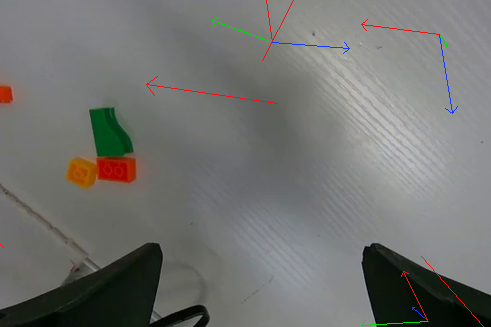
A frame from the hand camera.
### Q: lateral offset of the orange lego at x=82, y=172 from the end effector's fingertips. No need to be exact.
left: 13 centimeters

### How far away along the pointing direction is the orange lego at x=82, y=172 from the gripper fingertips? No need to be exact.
10 centimeters

